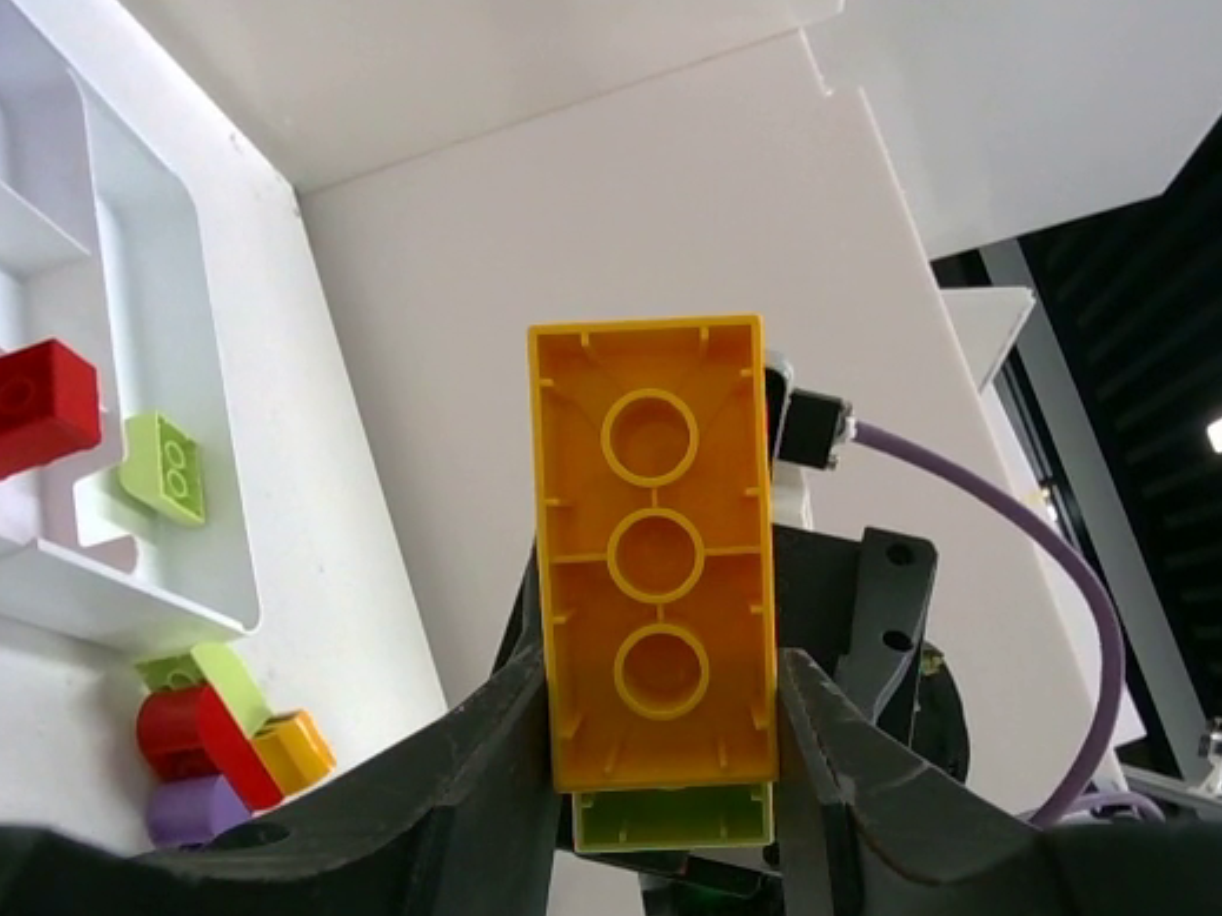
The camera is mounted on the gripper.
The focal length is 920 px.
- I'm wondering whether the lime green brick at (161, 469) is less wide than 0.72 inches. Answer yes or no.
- No
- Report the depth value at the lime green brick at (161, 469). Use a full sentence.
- The depth of the lime green brick at (161, 469) is 17 inches.
